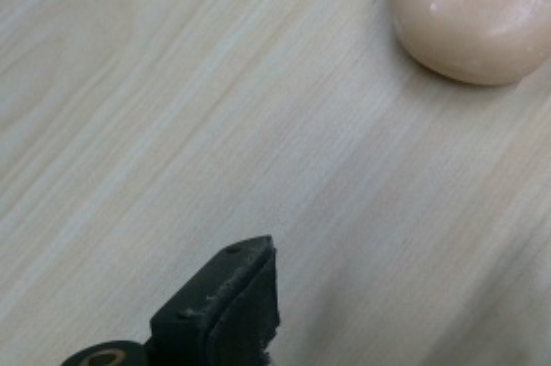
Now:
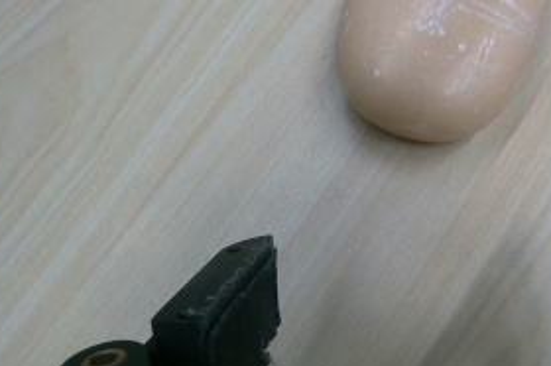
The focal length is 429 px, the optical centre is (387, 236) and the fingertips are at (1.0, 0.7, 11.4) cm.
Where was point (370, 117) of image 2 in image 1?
[421, 55]
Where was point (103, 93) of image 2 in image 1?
[155, 27]
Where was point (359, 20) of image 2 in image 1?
out of view
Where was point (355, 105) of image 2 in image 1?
[406, 42]
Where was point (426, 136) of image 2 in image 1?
[475, 76]
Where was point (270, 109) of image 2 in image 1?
[319, 48]
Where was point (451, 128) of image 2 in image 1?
[502, 67]
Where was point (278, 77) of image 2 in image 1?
[328, 18]
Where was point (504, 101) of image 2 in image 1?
out of view
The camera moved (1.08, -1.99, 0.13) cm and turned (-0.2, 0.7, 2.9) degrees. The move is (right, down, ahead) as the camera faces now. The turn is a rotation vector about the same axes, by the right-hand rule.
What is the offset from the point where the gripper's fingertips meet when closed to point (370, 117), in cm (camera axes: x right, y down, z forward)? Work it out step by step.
Match in image 1: (421, 55)
Lens distortion: small
Corrected for the turn = (421, 55) rotated by (0.2, -0.7, -2.9) degrees = (407, 52)
Parallax in y = 52 - 117 = -65 px
Pixels from centre = 52 - 236 = -184 px
Depth = (focal length · move down - pixels from centre · move ahead) / parallax = (429 · (-1.99) - (-184) · 0.13) / (-65) = (-853.71 - (-23.92)) / (-65) = -829.79 / (-65) = 12.8 cm
Right of the camera = (x - centre x) · depth / focal length = (370 - 387) · 12.8 / 429 = -0.5 cm
Down from the camera = (y - centre y) · depth / focal length = (117 - 236) · 12.8 / 429 = -3.6 cm
From the fingertips = (right, down, depth) - fingertips = (-0.5, -3.6, 12.8) - (1.0, 0.7, 11.4) = (-1.5, -4.3, 1.4) cm
Is that point where the fingertips would close? no
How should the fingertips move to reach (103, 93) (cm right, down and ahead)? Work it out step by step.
Match in image 1: (155, 27)
Lens distortion: small
Corrected for the turn = (155, 27) rotated by (0.2, -0.7, -2.9) degrees = (137, 36)
Parallax in y = 36 - 93 = -57 px
Pixels from centre = 36 - 236 = -200 px
Depth = (focal length · move down - pixels from centre · move ahead) / parallax = (429 · (-1.99) - (-200) · 0.13) / (-57) = (-853.71 - (-26)) / (-57) = -827.71 / (-57) = 14.5 cm
Right of the camera = (x - centre x) · depth / focal length = (103 - 387) · 14.5 / 429 = -9.6 cm
Down from the camera = (y - centre y) · depth / focal length = (93 - 236) · 14.5 / 429 = -4.8 cm
From the fingertips = (right, down, depth) - fingertips = (-9.6, -4.8, 14.5) - (1.0, 0.7, 11.4) = (-10.6, -5.5, 3.1) cm
Is that point where the fingertips would close? no
